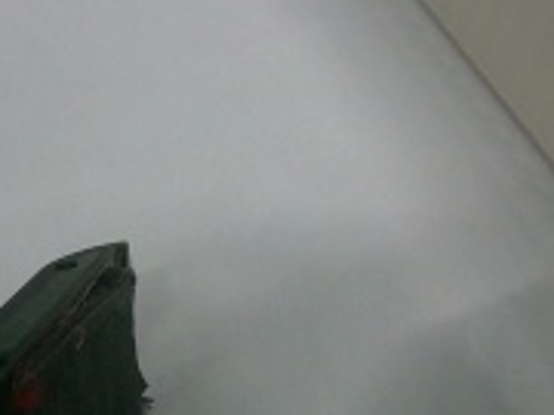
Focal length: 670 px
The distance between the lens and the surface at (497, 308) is 15.1 cm.
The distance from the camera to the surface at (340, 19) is 20.7 cm.
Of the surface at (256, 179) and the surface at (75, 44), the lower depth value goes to the surface at (256, 179).
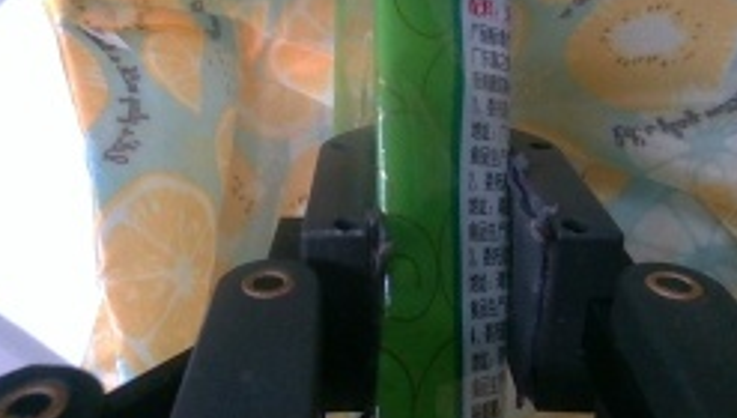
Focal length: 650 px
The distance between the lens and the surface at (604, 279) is 7.8 cm.
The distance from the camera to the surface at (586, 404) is 8.3 cm.
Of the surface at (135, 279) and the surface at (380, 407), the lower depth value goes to the surface at (380, 407).
